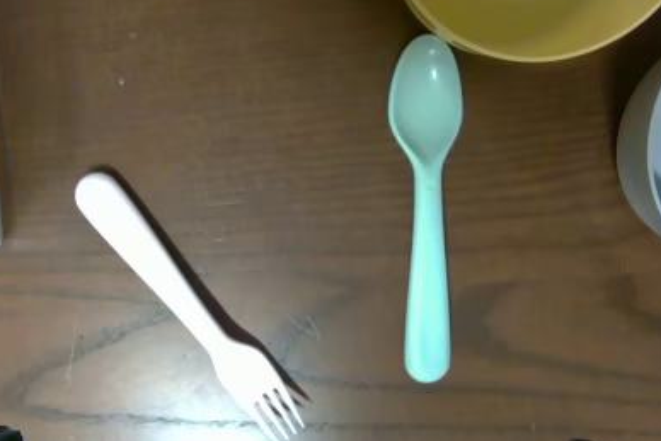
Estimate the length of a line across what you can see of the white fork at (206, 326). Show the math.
True span ≈ 16.3 cm
Endpoints: (82, 181), (296, 431)
Span in pixels = √((296 − 82)² + (431 − 181)²) = 329 px
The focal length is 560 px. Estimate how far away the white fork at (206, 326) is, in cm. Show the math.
Depth = focal length × true span / span in pixels = 560 × 16.3 / 329 = 27.7 cm
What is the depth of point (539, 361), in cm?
27.5
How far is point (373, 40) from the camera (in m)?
0.251
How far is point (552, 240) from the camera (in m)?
0.264
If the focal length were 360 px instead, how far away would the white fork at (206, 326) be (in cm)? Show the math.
Depth = focal length × true span / span in pixels = 360 × 16.3 / 329 = 17.8 cm
